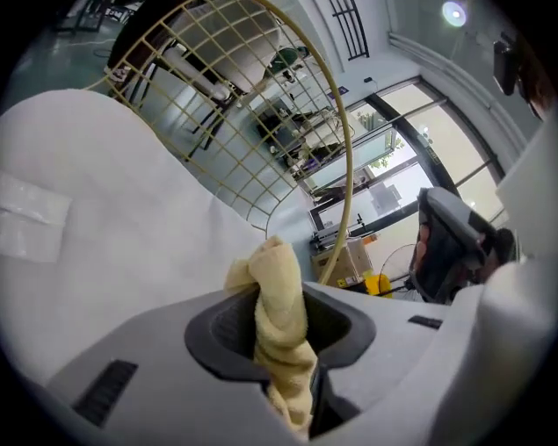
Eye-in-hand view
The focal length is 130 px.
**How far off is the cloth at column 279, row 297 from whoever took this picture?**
83 mm

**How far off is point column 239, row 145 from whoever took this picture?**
1448 mm

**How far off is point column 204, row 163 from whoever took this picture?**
826 mm

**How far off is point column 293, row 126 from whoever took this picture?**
2229 mm

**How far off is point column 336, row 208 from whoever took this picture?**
2460 mm

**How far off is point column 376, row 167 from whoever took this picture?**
2077 mm

